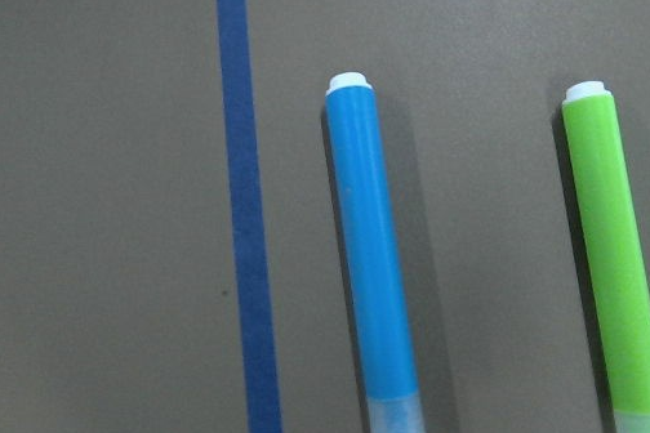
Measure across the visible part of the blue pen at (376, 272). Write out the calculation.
Physical span ≈ 1.6 cm
Opposite edges: (347, 276), (400, 269)
Span in pixels = √((400 − 347)² + (276 − 269)²) = 53 px
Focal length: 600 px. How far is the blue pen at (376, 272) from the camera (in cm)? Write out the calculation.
Distance = focal length × physical span / span in pixels = 600 × 1.6 / 53 = 18.1 cm
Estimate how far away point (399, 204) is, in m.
0.191
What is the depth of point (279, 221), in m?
0.191
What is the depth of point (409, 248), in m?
0.188
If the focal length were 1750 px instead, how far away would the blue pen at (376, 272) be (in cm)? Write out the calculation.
Distance = focal length × physical span / span in pixels = 1750 × 1.6 / 53 = 52.8 cm
